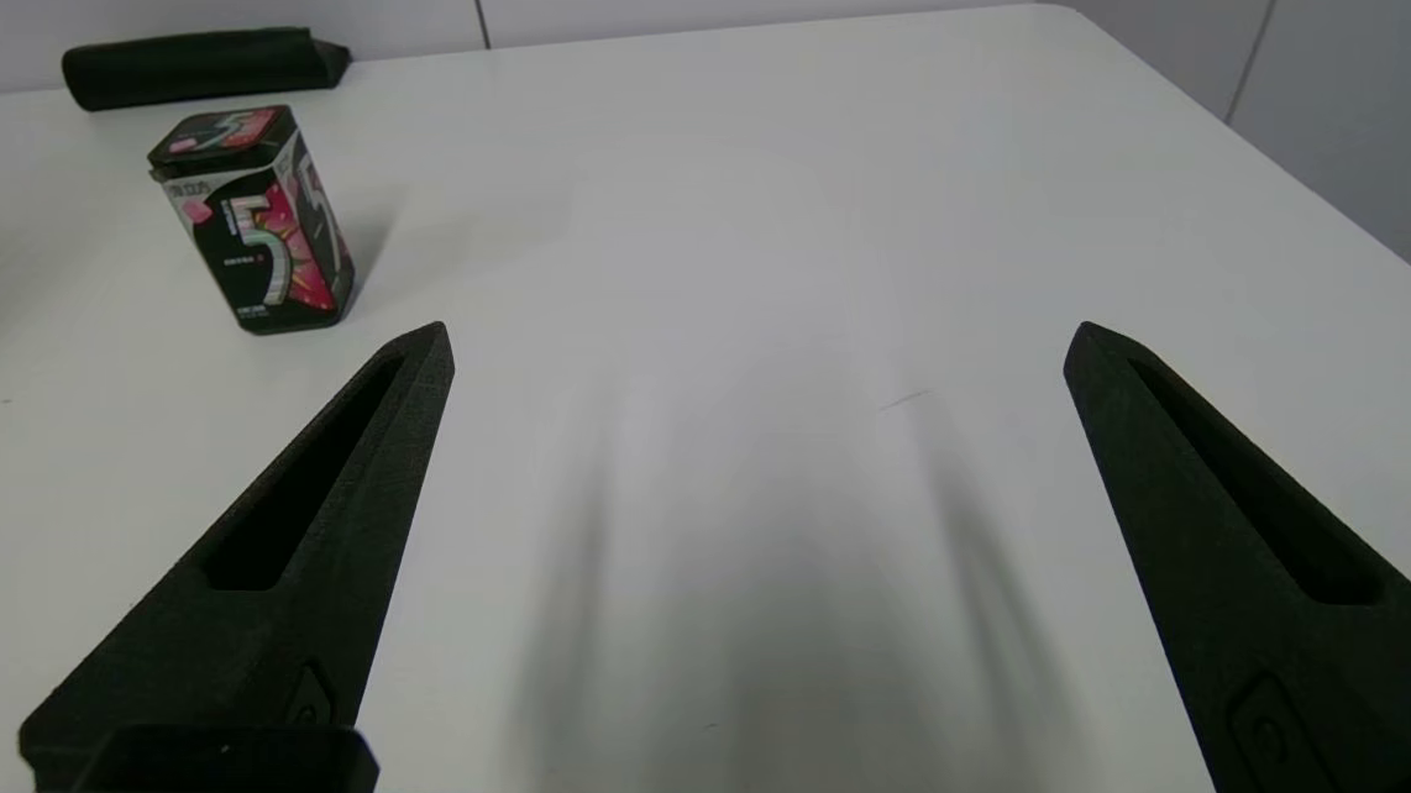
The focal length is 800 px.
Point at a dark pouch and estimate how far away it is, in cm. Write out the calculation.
Location: (205, 64)
Endpoints: (64, 80), (350, 51)
Span in pixels = √((350 − 64)² + (80 − 51)²) = 287 px
Physical span ≈ 18.1 cm
Distance = focal length × physical span ÷ span in pixels = 800 × 18.1 ÷ 287 = 50.5 cm
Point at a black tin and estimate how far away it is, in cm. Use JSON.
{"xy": [252, 221], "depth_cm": 28.6}
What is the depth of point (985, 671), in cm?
19.9
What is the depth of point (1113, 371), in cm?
11.9
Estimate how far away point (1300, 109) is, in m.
0.475
